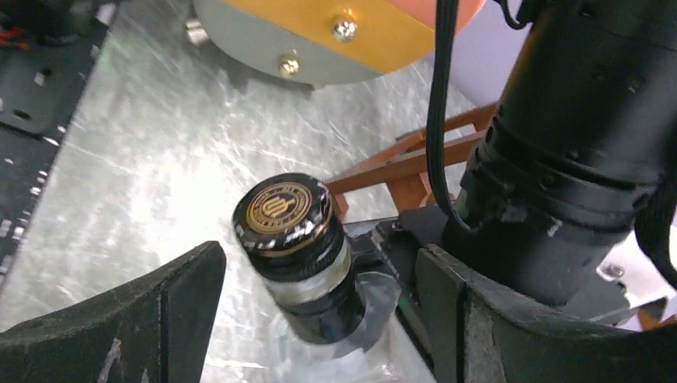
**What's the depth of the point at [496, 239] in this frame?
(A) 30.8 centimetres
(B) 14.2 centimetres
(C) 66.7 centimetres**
B

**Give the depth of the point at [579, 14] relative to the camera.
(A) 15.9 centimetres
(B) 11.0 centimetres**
B

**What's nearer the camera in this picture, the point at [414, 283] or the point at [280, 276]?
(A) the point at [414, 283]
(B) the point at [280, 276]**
B

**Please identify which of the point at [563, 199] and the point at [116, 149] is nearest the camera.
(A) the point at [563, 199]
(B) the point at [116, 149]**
A

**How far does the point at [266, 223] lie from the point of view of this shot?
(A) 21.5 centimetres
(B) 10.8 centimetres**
B

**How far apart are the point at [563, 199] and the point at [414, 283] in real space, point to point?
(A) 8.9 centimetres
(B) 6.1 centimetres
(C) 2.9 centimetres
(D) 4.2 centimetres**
B

